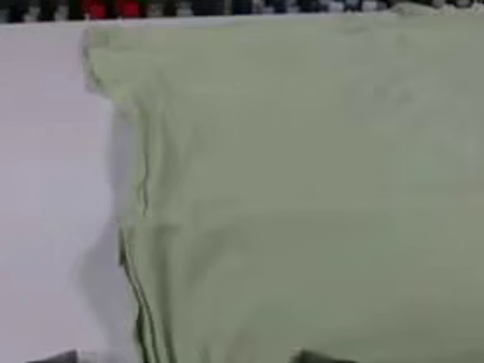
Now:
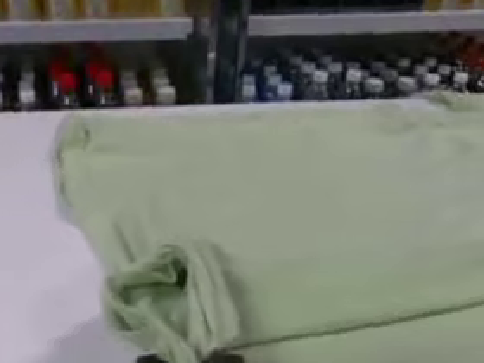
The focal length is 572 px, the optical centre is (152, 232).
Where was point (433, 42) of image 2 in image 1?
out of view
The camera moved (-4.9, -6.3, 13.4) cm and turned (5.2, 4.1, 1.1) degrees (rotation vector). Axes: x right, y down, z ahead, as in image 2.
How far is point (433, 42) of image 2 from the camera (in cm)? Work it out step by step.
Same point in image 1: out of view, so can't triangulate
Depth ≈ 123.4 cm
